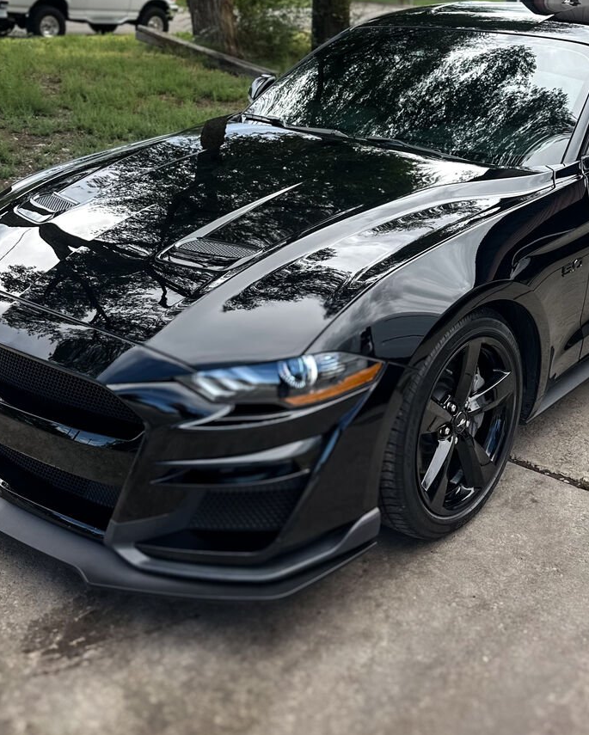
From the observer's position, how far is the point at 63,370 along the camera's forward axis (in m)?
2.51

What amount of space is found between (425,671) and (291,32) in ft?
39.2

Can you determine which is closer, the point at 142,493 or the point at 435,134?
the point at 142,493

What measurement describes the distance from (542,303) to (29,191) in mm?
1863

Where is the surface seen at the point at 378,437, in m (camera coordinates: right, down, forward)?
(0.22, 0.18, 2.52)

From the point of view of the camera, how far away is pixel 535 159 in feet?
10.8

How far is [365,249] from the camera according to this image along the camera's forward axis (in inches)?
108

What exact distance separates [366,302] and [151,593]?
908 millimetres

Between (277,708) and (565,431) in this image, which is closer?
(277,708)

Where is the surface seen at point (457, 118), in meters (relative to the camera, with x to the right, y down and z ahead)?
(0.62, -0.95, 3.55)

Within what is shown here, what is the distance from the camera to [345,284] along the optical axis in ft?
8.49

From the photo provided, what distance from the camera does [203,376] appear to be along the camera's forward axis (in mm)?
2357

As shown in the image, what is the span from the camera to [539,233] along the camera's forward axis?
121 inches

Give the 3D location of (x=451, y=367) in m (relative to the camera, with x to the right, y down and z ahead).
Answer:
(0.46, 0.00, 2.81)

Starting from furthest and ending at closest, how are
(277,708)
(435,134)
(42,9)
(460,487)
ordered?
(42,9) > (435,134) > (460,487) > (277,708)

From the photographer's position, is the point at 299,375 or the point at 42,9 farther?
the point at 42,9

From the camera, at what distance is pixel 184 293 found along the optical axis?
102 inches

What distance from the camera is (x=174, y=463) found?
237 cm

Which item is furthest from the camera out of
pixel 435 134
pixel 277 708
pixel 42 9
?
pixel 42 9

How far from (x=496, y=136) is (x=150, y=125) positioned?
484cm

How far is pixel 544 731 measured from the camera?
7.35 feet

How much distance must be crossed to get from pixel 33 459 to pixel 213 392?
669mm

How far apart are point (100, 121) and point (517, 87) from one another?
4.94 meters
